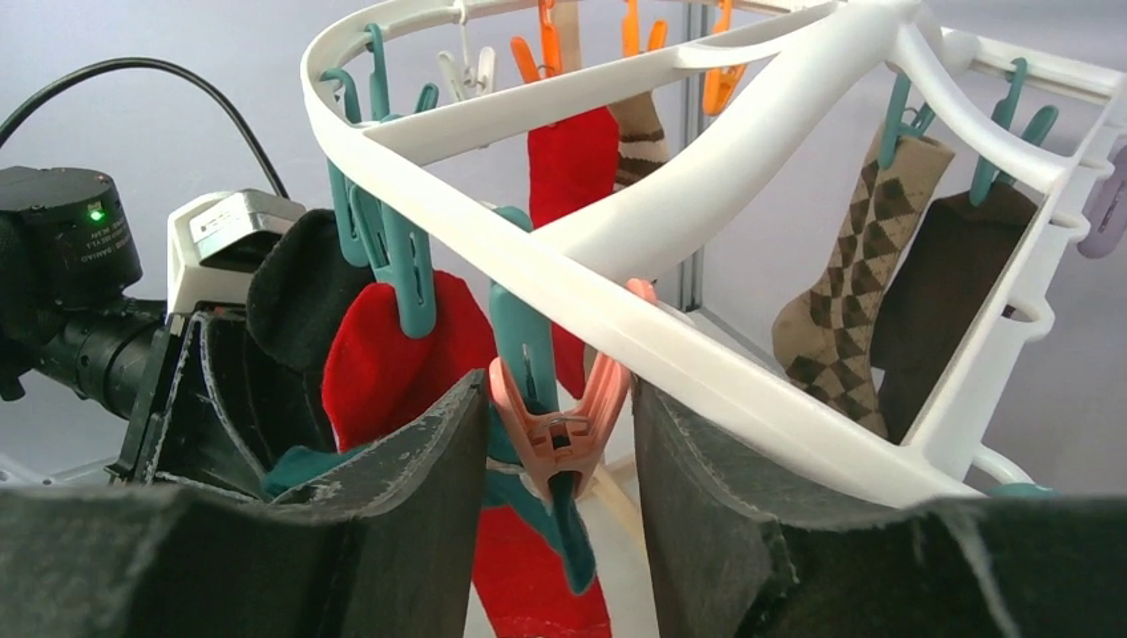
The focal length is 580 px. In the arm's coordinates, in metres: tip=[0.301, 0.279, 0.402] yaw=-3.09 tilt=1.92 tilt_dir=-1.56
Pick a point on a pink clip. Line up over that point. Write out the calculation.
Pink clip: at (558, 440)
Spot straight below the gripper: (555, 387)
Error right in the picture ≈ -0.001 m
Error up in the picture ≈ -0.011 m
Picture right, in the arm's axes = (cos(yaw), sin(yaw)) = (cos(-3.09), sin(-3.09)) = (-0.999, -0.052)
Picture up, in the arm's axes = (-sin(yaw), cos(yaw)) = (0.052, -0.999)
Move = error right × picture right + error up × picture up = -0.001 × (-0.999, -0.052) + (-0.011) × (0.052, -0.999) = (0.000, 0.011) m
Goal = tip + move = (0.301, 0.279) + (0.000, 0.011) = (0.301, 0.290) m
Distance to move = √(0.000² + 0.011²) = 0.011 m
Already lined up (within 0.02 m)? 0.011 < 0.02, so yes
